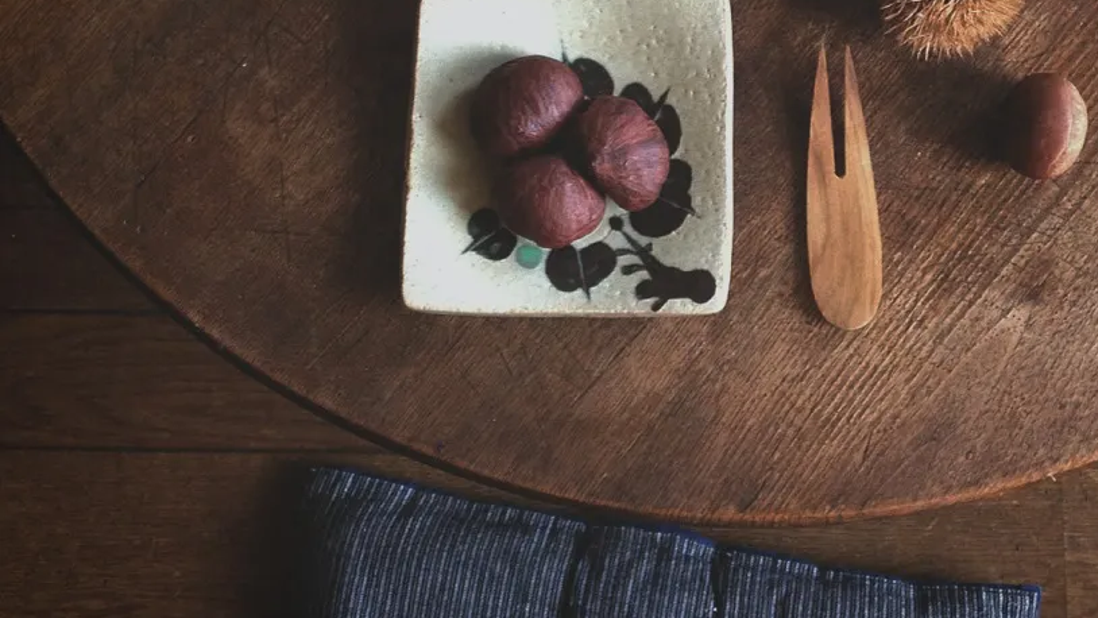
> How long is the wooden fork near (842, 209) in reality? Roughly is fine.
Approx. 0.10 meters
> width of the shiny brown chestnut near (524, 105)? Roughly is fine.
Approx. 0.04 meters
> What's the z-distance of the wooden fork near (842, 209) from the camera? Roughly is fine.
Approx. 0.63 meters
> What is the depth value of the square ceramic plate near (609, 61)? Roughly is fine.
Approx. 0.63 meters
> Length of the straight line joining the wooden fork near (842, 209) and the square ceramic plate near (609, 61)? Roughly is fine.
Approx. 0.10 meters
